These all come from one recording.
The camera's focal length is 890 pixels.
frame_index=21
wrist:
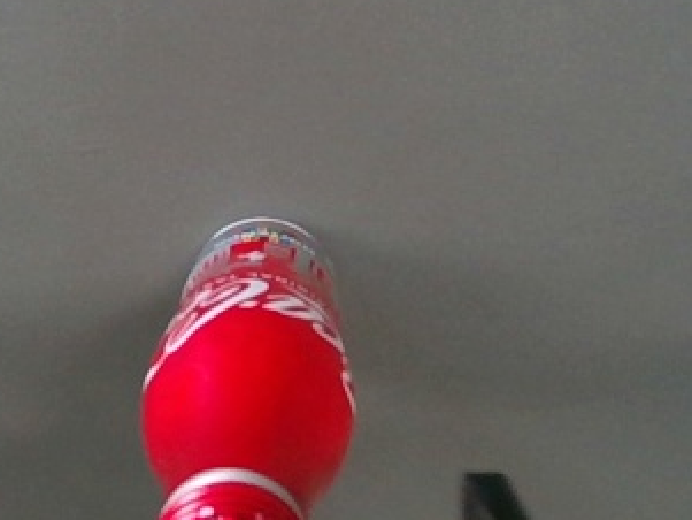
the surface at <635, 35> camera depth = 31 cm.
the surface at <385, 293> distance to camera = 32 cm.
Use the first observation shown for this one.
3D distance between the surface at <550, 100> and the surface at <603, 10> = 3 cm.
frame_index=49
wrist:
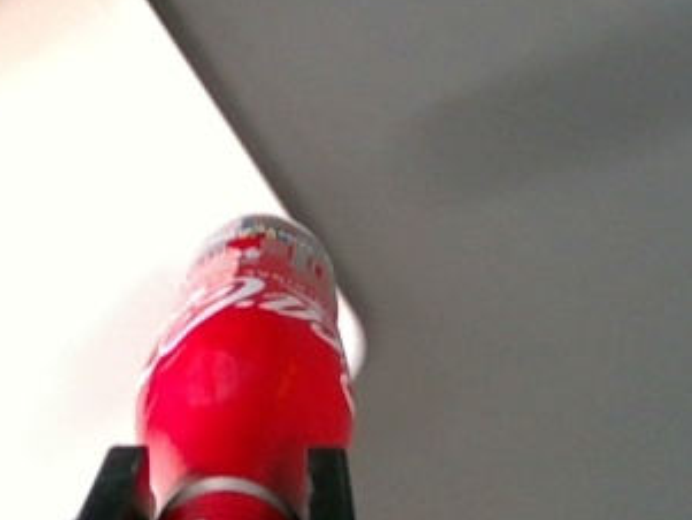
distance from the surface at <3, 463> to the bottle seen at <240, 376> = 37 cm.
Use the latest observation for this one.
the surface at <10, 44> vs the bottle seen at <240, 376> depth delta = 24 cm.
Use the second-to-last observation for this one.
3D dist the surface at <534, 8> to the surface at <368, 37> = 6 cm.
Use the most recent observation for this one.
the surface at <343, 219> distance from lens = 44 cm.
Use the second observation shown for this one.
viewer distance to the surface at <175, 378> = 18 cm.
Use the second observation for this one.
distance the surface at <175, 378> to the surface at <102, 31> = 28 cm.
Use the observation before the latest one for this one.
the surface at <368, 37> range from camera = 30 cm.
